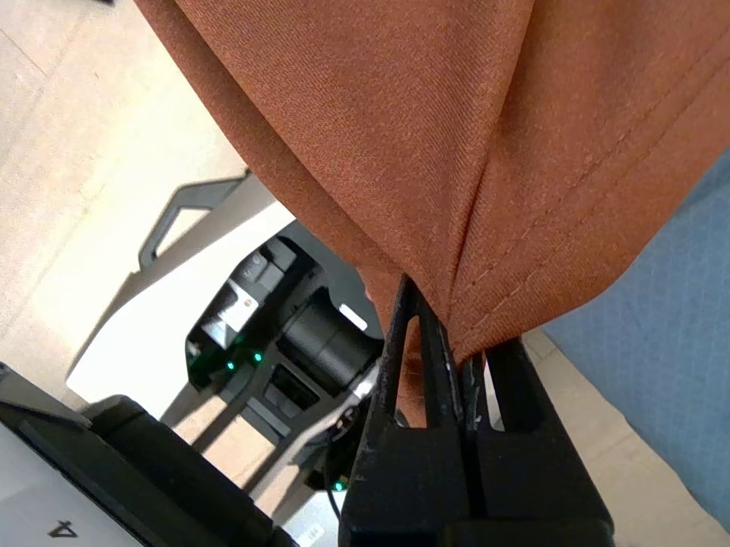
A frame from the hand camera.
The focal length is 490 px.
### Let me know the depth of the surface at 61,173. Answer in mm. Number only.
1089

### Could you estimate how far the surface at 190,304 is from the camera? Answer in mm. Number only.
711

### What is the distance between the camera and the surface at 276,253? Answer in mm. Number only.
694

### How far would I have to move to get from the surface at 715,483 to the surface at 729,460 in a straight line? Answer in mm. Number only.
21

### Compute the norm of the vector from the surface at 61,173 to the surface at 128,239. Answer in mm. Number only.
205

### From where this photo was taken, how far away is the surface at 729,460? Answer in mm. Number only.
232

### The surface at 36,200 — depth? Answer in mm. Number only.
1126

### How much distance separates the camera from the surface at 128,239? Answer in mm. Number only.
1071

